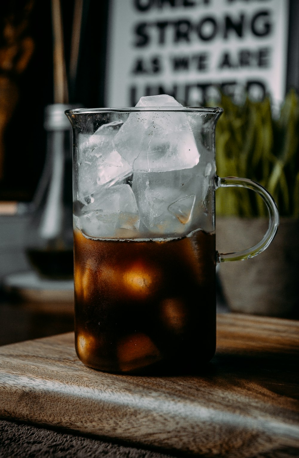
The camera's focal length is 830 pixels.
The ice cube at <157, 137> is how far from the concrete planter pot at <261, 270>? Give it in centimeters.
Roughly 21.3cm in a straight line.
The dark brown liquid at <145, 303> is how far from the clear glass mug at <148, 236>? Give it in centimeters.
Roughly 3.3cm in a straight line.
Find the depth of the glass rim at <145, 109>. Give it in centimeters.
Roughly 40.4cm from the viewpoint.
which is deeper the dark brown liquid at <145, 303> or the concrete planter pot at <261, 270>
The farther one is the concrete planter pot.
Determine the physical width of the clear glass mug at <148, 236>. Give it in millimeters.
I'd put it at 98mm.
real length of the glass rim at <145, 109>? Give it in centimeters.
It's about 7.9cm long.
